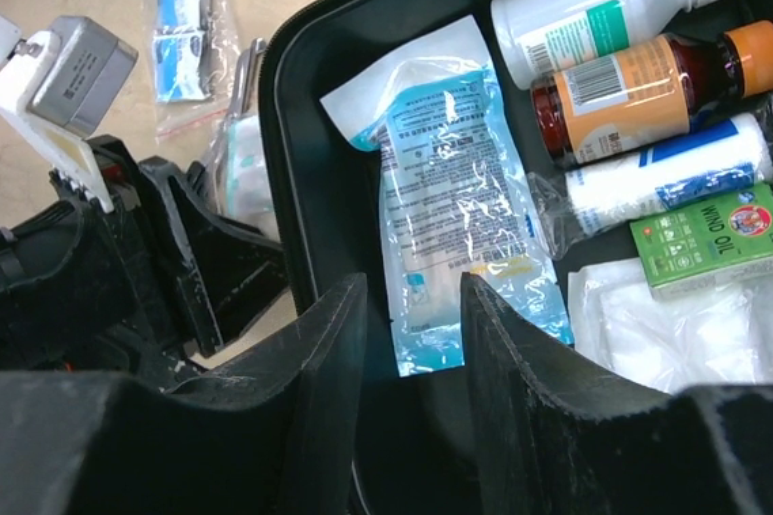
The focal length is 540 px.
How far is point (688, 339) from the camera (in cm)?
23.0
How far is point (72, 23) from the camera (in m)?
0.20
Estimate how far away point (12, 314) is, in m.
0.21
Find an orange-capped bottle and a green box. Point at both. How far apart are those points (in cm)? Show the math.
Orange-capped bottle: pixel (624, 101), depth ≈ 22.2 cm
Green box: pixel (732, 237), depth ≈ 21.8 cm
Gap across the image ≈ 7.1 cm
Depth gap = 22.2 - 21.8 = 0.4 cm
Distance = √(gap across the image² + depth gap²) = √(7.1² + 0.4²) = 7.1 cm
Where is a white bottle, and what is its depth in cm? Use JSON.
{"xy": [614, 2], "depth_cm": 22.5}
